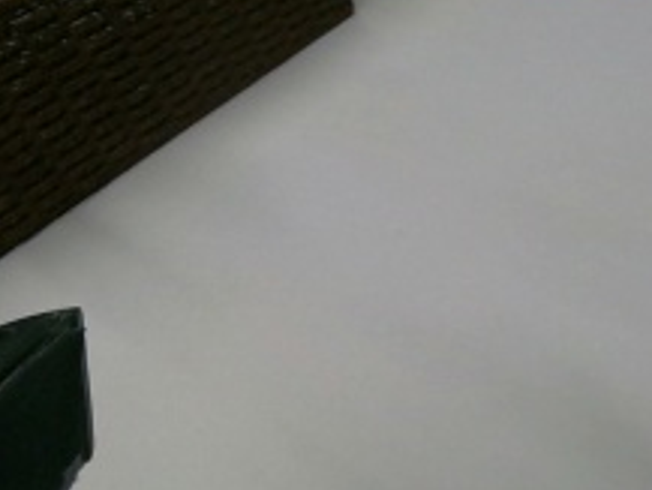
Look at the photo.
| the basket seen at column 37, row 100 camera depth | 0.39 metres |
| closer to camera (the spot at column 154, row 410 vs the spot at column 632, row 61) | the spot at column 154, row 410 |
